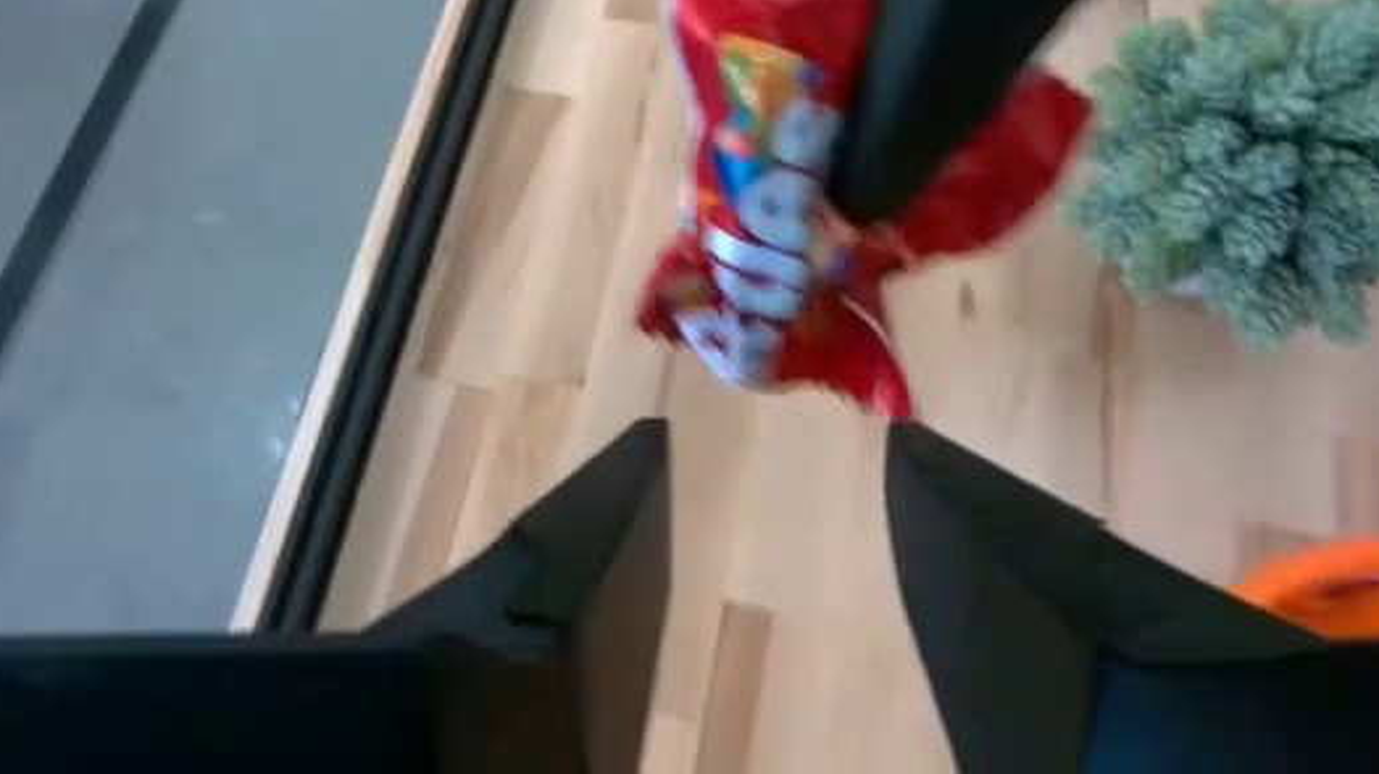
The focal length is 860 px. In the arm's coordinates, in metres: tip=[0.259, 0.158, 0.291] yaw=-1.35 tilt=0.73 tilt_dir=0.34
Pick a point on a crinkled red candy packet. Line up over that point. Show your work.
Crinkled red candy packet: pixel (769, 272)
Going straight down, the gripper lands at: (804, 594)
Gap right in the picture: about 0.000 m
Gap up in the picture: about 0.021 m
Picture right, in the arm's axes = (cos(yaw), sin(yaw)) = (cos(-1.35), sin(-1.35)) = (0.219, -0.976)
Picture up, in the arm's axes = (-sin(yaw), cos(yaw)) = (0.976, 0.219)
Move = gap right * picture right + gap up * picture up = 0.000 * (0.219, -0.976) + 0.021 * (0.976, 0.219) = (0.020, 0.005) m
Target = tip + move = (0.259, 0.158) + (0.020, 0.005) = (0.279, 0.163) m
Length of the move = sqrt(0.020^2 + 0.005^2) = 0.021 m
Lined up before the move (within 0.02 m)? 0.021 >= 0.02, so no
